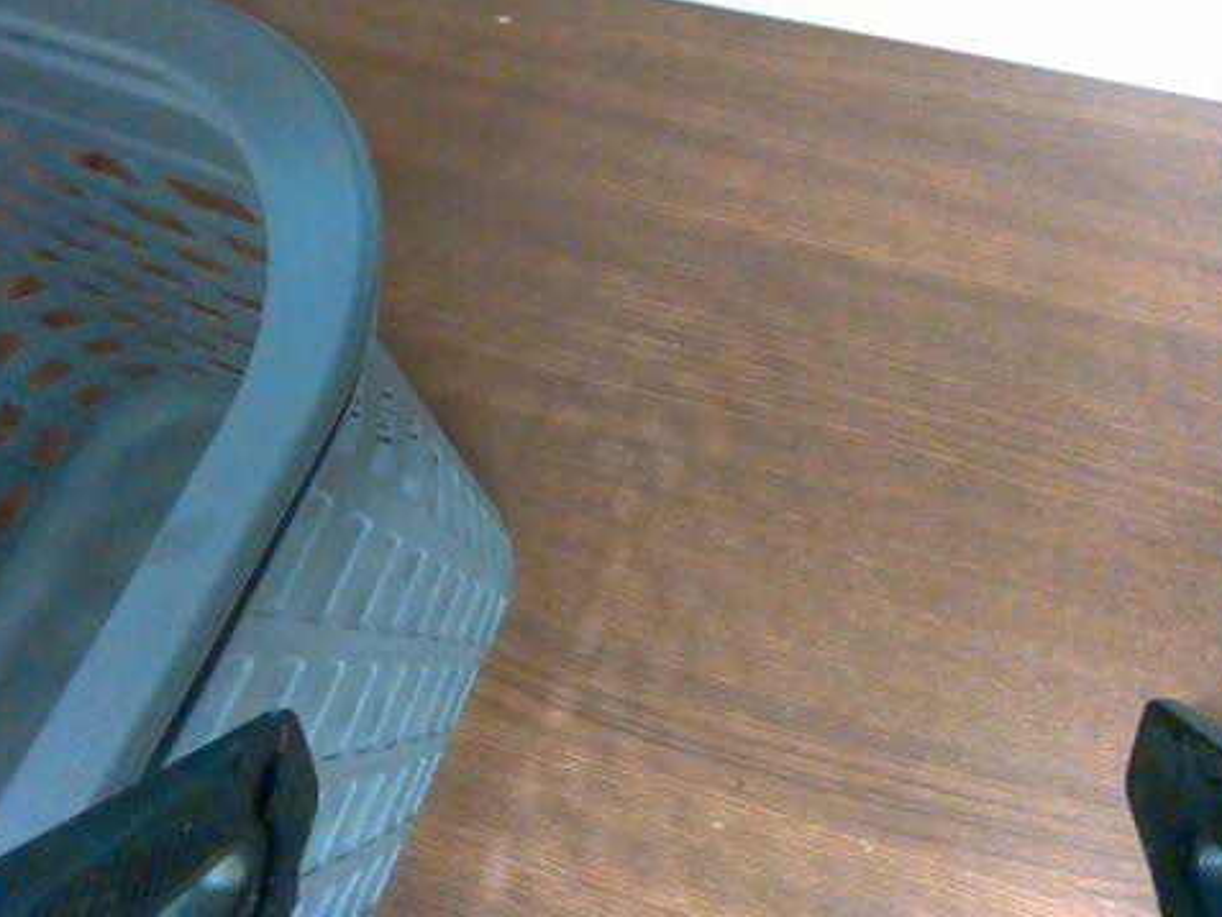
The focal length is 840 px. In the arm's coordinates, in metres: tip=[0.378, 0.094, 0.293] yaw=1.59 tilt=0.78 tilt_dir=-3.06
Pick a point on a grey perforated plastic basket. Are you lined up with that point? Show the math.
Grey perforated plastic basket: pixel (165, 408)
Going straight down, the gripper lands at: (764, 739)
Gap right in the image ≈ -0.296 m
Gap up in the image ≈ 0.153 m
Image right, in the arm's axes = (cos(yaw), sin(yaw)) = (cos(1.59), sin(1.59)) = (-0.019, 1.000)
Image up, in the arm's axes = (-sin(yaw), cos(yaw)) = (-1.000, -0.019)
Move = gap right × image right + gap up × image up = -0.296 × (-0.019, 1.000) + 0.153 × (-1.000, -0.019) = (-0.147, -0.299) m
Target = tip + move = (0.378, 0.094) + (-0.147, -0.299) = (0.231, -0.205) m
Distance to move = √((-0.147)² + (-0.299)²) = 0.333 m
Lined up (within 0.02 m)? 0.333 ≥ 0.02, so no
